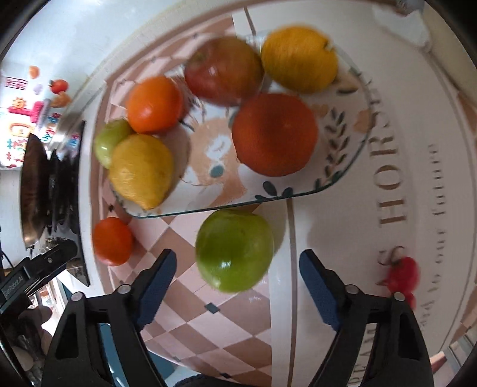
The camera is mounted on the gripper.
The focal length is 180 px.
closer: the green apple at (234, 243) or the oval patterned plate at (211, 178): the green apple
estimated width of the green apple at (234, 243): 5 cm
